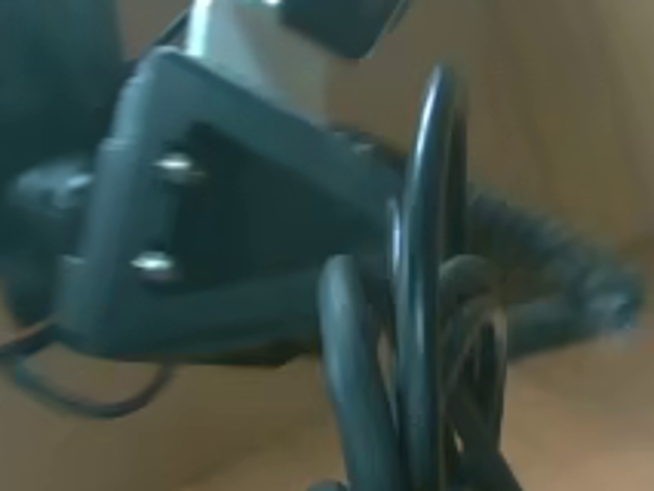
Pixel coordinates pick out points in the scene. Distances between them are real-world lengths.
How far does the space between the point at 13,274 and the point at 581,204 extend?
2.843ft

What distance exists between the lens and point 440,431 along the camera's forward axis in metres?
0.090

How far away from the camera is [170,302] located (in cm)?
21.1

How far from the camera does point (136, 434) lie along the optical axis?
0.995 meters

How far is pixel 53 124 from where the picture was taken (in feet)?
0.981

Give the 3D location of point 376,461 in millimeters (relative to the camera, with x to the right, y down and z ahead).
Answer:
(4, 18, 87)

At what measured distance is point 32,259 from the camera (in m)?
0.301

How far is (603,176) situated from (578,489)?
43.0cm

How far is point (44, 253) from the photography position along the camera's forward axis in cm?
29.8

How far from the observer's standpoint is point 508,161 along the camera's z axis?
1.055m

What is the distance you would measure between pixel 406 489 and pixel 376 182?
11.4 cm

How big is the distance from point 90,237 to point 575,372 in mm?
770

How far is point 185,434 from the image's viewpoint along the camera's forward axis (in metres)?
1.008

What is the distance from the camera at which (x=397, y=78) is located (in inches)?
39.82

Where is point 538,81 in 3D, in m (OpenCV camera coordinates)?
(0.229, -0.177, 1.048)

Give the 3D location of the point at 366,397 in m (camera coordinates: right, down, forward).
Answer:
(0.004, 0.013, 0.091)

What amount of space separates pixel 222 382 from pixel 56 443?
6.42 inches
